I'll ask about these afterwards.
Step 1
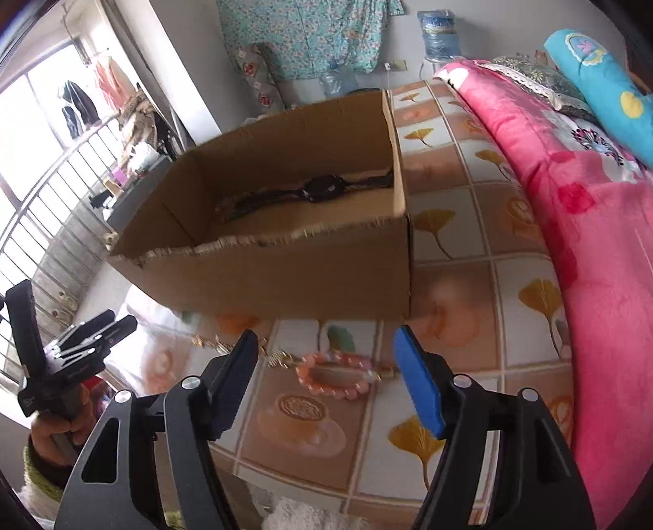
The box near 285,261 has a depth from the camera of six inches.
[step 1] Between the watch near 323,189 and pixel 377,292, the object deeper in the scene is the watch near 323,189.
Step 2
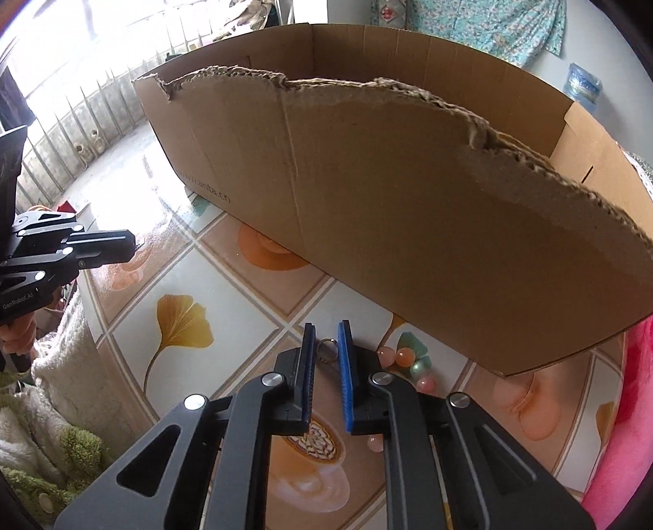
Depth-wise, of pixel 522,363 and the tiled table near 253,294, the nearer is pixel 522,363.
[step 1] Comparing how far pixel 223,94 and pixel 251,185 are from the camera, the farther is pixel 223,94.
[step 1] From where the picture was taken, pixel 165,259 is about seven inches away.
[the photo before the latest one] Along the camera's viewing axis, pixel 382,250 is five inches out.
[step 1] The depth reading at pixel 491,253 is eight inches.
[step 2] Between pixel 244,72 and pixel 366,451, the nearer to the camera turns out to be pixel 244,72.
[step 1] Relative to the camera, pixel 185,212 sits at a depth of twelve inches.
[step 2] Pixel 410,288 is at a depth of four inches.
